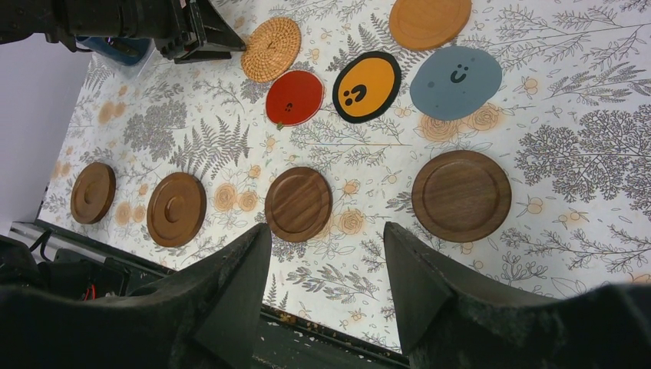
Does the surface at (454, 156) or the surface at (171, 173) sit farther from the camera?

the surface at (171, 173)

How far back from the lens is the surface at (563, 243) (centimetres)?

27.9 cm

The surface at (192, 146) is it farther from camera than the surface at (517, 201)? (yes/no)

yes

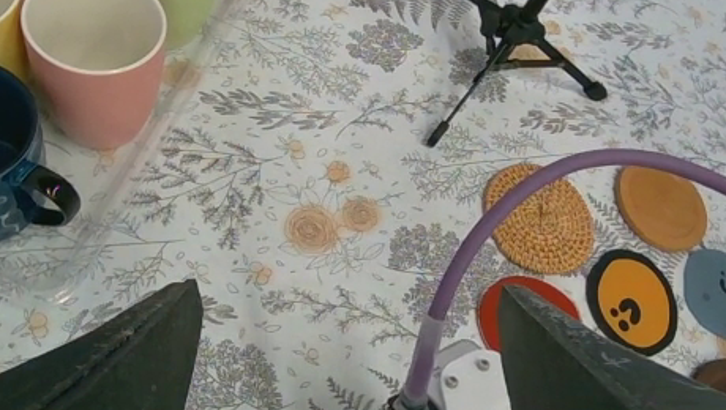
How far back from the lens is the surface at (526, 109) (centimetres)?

61.6 cm

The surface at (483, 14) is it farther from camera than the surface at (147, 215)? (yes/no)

yes

